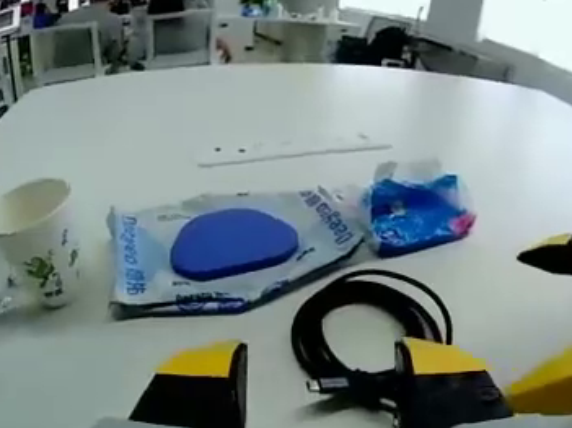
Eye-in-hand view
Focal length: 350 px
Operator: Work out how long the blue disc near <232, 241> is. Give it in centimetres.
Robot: approx. 11.0 centimetres
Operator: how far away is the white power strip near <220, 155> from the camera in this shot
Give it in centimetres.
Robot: approx. 44.5 centimetres
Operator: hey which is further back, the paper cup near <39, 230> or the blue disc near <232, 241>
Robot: the blue disc
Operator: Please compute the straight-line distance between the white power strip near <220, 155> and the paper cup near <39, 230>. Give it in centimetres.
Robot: approx. 28.7 centimetres
